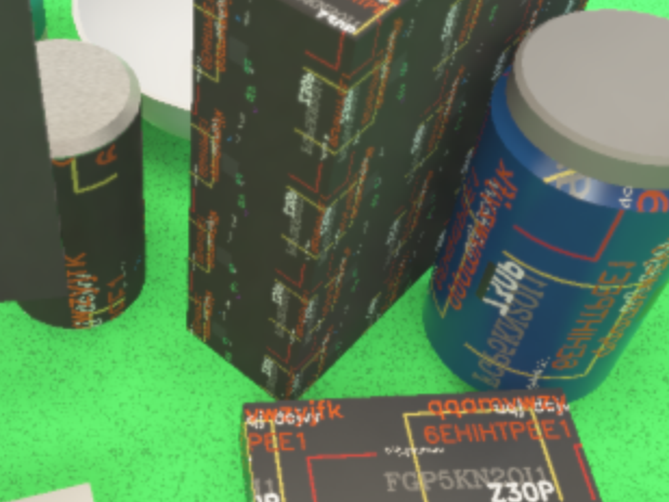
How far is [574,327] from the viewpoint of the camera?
0.40m

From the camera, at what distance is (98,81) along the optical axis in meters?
0.37

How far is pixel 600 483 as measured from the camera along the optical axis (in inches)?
17.13

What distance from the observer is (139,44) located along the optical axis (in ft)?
1.80
